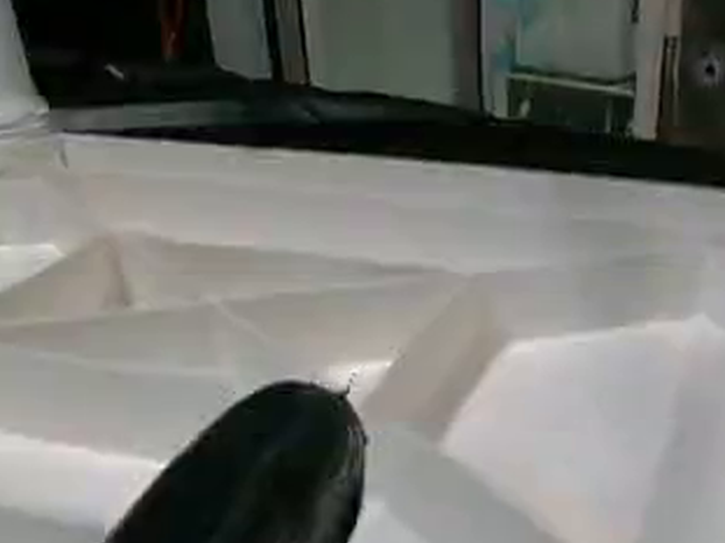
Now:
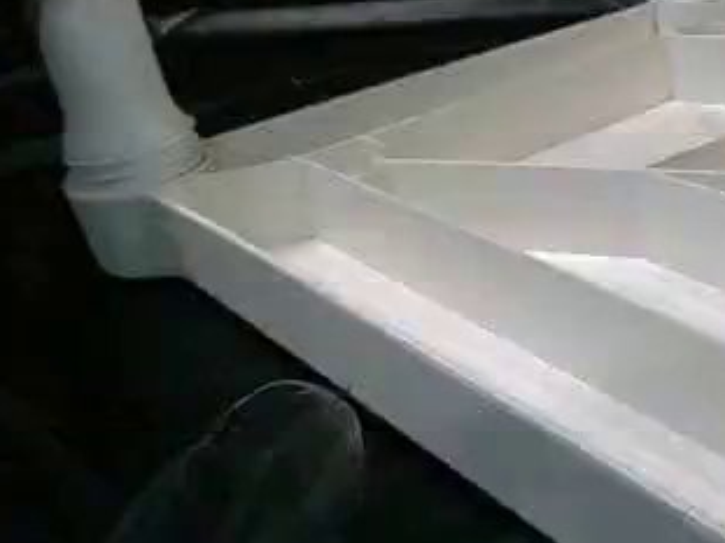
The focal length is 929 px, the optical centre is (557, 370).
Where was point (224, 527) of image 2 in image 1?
on the gripper
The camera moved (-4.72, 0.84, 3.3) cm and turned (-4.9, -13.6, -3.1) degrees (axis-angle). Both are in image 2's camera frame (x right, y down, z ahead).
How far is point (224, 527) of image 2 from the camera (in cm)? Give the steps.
Same point in image 1: it moves with the camera, so can't triangulate
Depth by eye ≈ 7.3 cm
